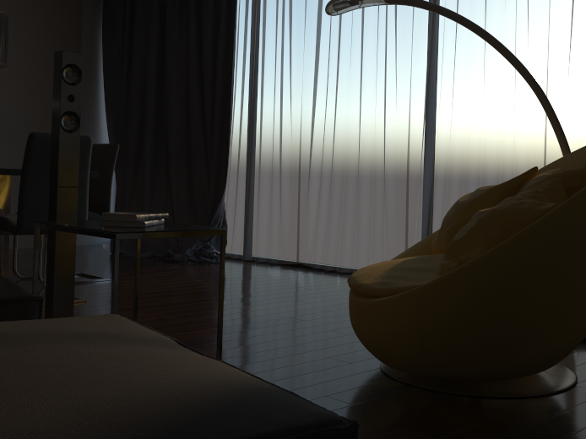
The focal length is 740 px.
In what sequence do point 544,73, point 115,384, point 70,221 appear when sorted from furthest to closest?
point 544,73
point 70,221
point 115,384

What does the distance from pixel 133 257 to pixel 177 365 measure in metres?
5.61

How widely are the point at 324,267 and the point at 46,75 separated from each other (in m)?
3.48

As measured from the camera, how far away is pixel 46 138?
13.8ft

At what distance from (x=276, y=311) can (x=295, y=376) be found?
4.54 ft

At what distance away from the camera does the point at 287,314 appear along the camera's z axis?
165 inches

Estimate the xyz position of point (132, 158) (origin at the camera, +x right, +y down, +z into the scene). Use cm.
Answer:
(-155, -60, 737)

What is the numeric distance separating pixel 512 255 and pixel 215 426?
54.9 inches

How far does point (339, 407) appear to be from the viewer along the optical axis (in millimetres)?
2519

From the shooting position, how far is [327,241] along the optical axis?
6108 millimetres

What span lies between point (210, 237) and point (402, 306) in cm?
448

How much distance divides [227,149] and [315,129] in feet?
3.25

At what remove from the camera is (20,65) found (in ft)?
23.8

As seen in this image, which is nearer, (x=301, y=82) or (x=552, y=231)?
(x=552, y=231)

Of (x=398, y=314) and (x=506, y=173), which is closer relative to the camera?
(x=398, y=314)

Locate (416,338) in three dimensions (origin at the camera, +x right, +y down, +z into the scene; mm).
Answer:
(403, 386, 2421)

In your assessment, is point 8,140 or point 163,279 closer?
point 163,279

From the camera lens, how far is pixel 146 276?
221 inches

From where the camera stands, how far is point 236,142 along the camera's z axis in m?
6.86

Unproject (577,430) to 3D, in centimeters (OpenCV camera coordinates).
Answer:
(89, 66, 230)

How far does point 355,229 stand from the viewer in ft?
19.7

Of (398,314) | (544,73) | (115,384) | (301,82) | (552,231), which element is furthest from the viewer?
(301,82)

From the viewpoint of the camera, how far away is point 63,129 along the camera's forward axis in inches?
128
